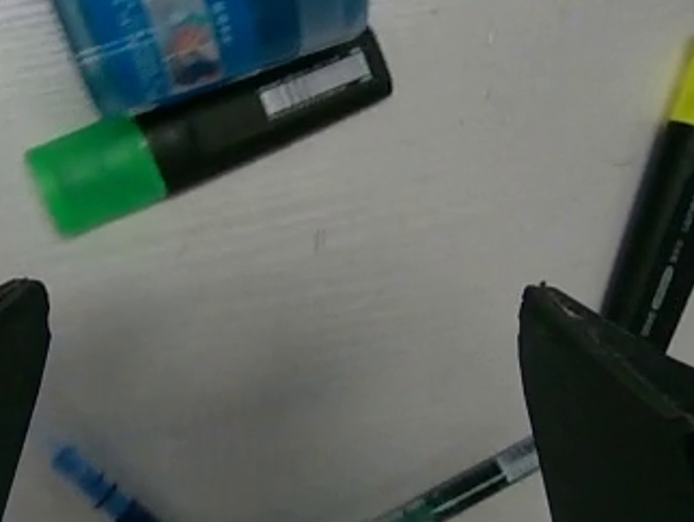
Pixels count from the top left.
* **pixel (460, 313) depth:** 27.2 centimetres.
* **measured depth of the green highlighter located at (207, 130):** 23.2 centimetres.
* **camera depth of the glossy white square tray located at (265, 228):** Glossy white square tray not visible.
